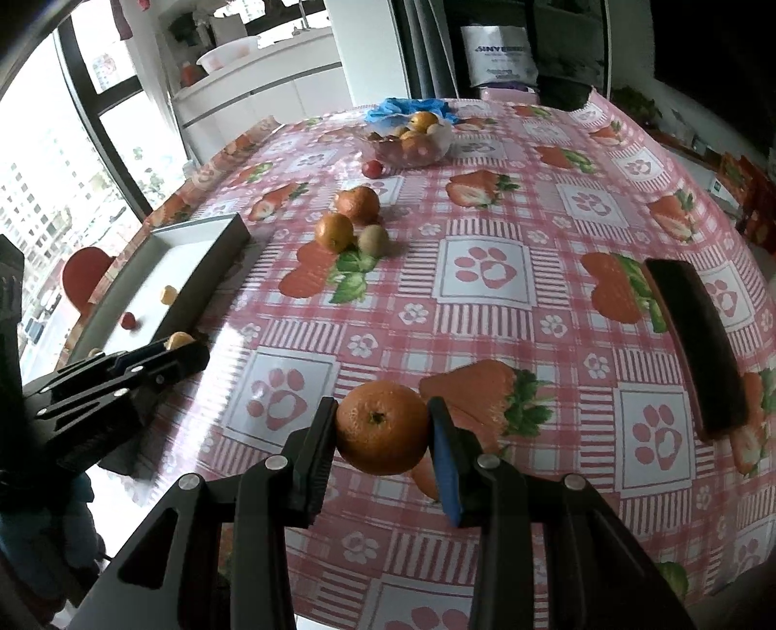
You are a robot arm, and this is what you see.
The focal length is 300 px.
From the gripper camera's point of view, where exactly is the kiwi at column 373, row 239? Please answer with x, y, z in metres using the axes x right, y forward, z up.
(-0.006, 0.227, 0.072)
